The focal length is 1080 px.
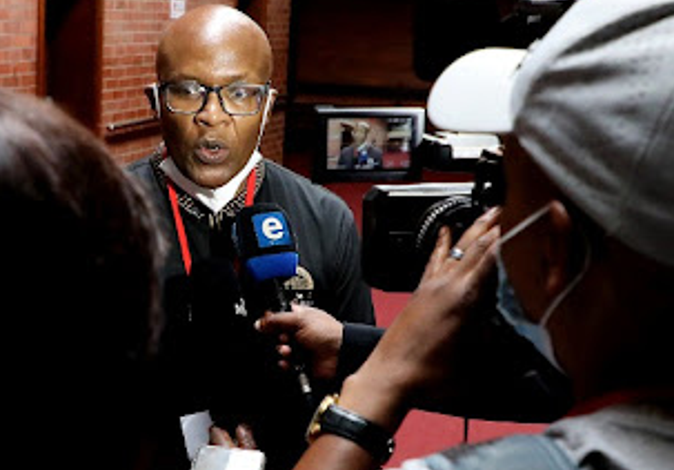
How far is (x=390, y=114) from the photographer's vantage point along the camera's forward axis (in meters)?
2.67

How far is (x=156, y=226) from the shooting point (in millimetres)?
847

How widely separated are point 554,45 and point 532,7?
30.2 inches

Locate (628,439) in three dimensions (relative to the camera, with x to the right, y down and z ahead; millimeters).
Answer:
(215, 152, 821)

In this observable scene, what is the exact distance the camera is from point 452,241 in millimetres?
1367

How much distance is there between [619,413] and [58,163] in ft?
1.50

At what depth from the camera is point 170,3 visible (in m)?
8.66

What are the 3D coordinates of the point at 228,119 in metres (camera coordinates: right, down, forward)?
(-0.25, -0.26, 2.43)

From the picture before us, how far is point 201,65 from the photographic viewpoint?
250 centimetres

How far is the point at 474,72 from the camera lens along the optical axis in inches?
61.8

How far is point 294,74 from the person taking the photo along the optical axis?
42.2ft

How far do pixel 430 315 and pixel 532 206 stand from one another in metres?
0.21

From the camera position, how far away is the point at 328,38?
1377 centimetres

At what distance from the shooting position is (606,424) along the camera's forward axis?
84 cm

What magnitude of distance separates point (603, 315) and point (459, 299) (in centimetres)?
21

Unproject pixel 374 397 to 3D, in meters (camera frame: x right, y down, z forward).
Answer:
(0.04, 0.16, 1.05)
